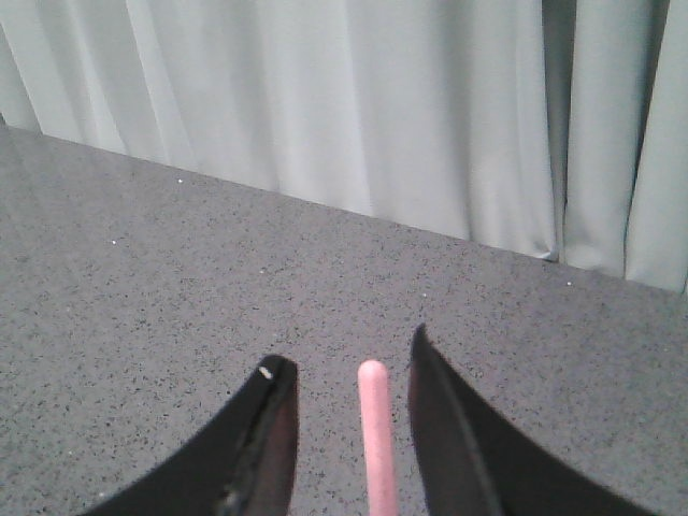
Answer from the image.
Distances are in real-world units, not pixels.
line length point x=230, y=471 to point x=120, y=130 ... 789 mm
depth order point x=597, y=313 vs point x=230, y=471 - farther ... point x=597, y=313
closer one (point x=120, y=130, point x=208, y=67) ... point x=208, y=67
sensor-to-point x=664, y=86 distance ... 400 mm
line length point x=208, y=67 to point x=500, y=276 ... 399 mm
